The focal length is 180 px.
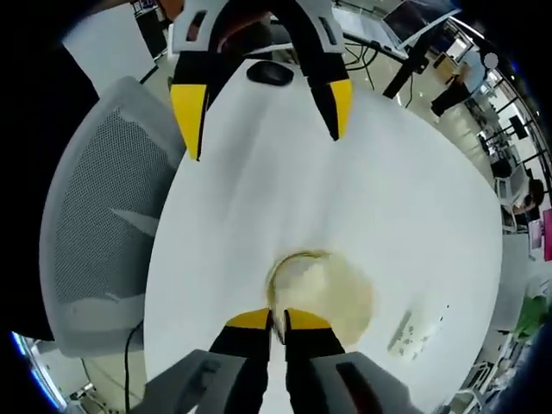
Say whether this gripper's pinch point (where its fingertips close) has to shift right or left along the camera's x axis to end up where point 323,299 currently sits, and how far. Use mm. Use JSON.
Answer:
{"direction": "right", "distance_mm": 56}

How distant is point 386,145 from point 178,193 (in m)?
0.386

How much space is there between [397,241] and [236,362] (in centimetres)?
30.4

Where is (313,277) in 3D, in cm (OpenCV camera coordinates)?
(5.1, 7.9, 24.2)

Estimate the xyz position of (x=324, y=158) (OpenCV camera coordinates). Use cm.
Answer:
(7.6, -10.1, 27.1)

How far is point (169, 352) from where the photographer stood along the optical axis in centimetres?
20.3

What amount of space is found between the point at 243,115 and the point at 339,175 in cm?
19.4

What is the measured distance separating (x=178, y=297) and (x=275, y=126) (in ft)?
1.024

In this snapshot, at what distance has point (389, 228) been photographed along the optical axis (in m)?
0.261

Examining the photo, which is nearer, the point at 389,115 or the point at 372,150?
the point at 372,150

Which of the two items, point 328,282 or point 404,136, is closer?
point 328,282

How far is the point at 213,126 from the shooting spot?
268 mm

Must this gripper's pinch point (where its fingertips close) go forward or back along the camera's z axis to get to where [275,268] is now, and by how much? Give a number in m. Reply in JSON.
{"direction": "forward", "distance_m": 0.112}

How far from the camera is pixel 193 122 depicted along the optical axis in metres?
0.084

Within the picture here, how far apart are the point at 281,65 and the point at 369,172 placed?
28.7 cm

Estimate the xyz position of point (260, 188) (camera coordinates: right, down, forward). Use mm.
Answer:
(-23, -47, 256)

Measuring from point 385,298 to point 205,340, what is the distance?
0.296 m

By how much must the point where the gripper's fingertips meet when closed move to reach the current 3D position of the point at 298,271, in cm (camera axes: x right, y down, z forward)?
(1.8, 1.4, 11.4)

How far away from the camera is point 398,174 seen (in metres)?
0.280

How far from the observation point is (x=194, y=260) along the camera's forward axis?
23.4 cm

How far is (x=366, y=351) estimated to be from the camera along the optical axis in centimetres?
22.6

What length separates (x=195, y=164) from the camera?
0.837 feet

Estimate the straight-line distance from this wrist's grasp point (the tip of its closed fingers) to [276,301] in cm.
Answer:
11.9

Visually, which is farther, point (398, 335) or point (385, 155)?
point (385, 155)

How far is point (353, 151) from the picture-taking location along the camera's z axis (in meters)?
0.278
